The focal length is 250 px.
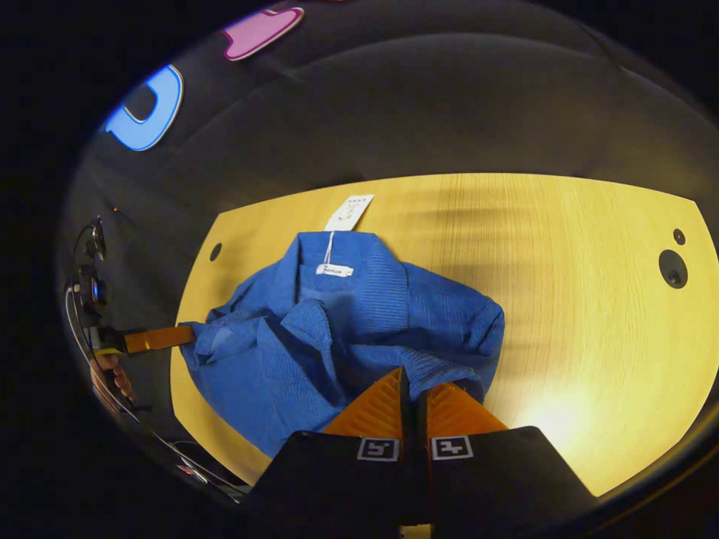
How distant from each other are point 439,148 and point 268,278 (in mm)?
328

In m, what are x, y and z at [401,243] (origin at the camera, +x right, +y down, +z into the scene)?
(0.051, -0.036, 0.290)

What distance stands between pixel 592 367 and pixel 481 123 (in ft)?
1.020

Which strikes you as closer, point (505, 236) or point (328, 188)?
point (505, 236)

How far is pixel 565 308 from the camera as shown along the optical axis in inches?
6.42

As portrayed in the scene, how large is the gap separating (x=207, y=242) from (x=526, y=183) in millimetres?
781

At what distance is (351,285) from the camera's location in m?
0.287

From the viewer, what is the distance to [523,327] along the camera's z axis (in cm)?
17.8

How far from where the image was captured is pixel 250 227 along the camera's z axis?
50.1cm

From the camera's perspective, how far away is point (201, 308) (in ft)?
1.558

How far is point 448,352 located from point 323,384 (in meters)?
0.111

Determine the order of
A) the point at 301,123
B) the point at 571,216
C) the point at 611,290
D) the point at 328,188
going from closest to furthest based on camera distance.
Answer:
1. the point at 611,290
2. the point at 571,216
3. the point at 301,123
4. the point at 328,188

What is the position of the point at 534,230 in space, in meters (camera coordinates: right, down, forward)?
(0.192, -0.053, 0.214)

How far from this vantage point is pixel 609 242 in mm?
157

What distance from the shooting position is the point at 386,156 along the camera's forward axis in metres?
0.304

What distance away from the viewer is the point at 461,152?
25.5 cm

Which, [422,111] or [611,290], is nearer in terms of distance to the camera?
[611,290]

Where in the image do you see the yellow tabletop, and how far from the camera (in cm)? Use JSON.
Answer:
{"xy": [583, 314], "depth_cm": 15.0}
